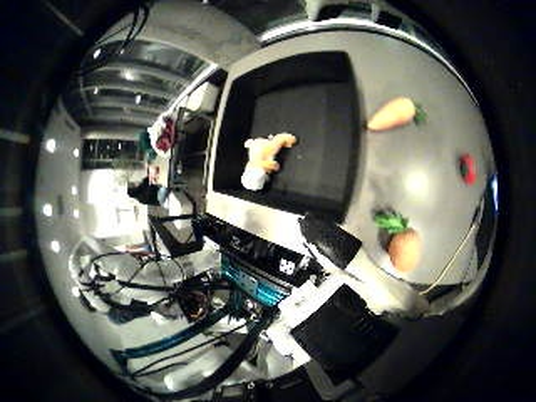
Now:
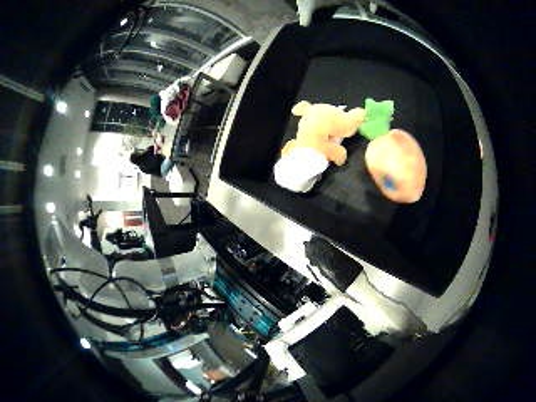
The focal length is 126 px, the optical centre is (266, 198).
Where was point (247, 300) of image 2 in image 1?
[245, 273]
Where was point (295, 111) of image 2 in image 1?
[246, 145]
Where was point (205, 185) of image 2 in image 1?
[201, 204]
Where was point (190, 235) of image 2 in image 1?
[197, 243]
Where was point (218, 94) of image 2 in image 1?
[198, 121]
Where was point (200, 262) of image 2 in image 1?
[208, 256]
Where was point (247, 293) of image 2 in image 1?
[244, 267]
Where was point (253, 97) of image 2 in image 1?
[223, 142]
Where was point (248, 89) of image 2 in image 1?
[219, 138]
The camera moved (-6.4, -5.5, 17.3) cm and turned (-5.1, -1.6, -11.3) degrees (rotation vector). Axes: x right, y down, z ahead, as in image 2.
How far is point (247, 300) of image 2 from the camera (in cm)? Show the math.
Match in image 1: (245, 273)
Lens distortion: too large to triangulate
Estimated depth ≈ 28.8 cm
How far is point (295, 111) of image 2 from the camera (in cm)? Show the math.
Match in image 1: (246, 145)
Lens distortion: too large to triangulate
Estimated depth ≈ 18.6 cm
